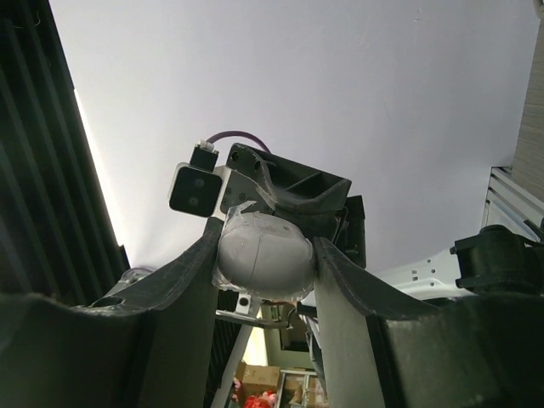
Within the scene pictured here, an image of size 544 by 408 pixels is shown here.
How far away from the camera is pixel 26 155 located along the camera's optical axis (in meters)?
1.751

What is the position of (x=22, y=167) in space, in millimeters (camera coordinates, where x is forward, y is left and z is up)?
(1747, 1331, 194)

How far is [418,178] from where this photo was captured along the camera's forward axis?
2.357 feet

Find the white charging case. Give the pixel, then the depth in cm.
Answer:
[262,256], 12.6 cm

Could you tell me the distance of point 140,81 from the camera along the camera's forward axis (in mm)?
735

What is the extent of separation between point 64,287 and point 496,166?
222.2 cm

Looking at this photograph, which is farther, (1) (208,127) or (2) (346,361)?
(1) (208,127)

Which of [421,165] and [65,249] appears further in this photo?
[65,249]

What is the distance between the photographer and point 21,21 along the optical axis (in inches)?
69.39

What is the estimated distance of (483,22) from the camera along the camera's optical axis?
1.929ft

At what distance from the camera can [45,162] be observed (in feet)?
6.180

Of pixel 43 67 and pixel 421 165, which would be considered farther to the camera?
pixel 43 67

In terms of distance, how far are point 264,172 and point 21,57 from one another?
2136mm

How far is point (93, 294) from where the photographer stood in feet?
7.230

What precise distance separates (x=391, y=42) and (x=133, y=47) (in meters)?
0.530

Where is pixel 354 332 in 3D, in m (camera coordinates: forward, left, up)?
(0.076, -0.018, -0.030)

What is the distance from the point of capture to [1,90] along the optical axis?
1.665m

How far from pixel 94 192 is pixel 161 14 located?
1865 millimetres
